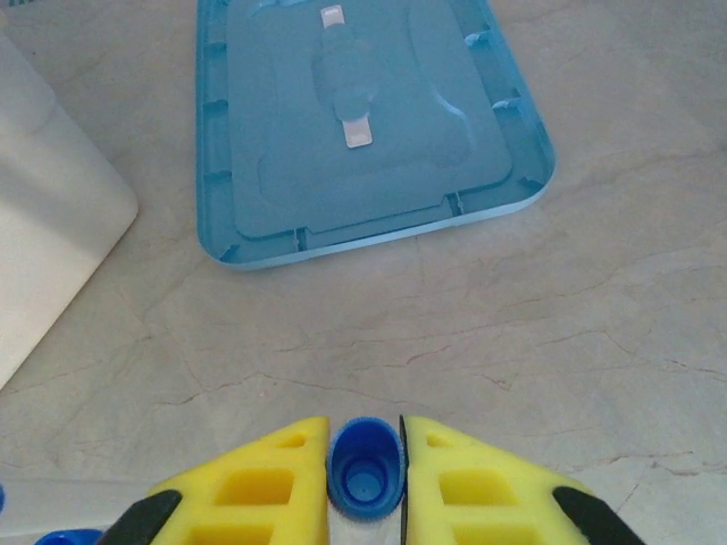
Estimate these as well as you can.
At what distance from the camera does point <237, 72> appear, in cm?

38 centimeters

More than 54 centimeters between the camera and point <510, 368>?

no

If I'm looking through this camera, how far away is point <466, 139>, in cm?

31 centimeters

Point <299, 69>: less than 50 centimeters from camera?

yes

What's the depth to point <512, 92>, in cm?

32 centimeters

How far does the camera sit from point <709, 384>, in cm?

23 centimeters

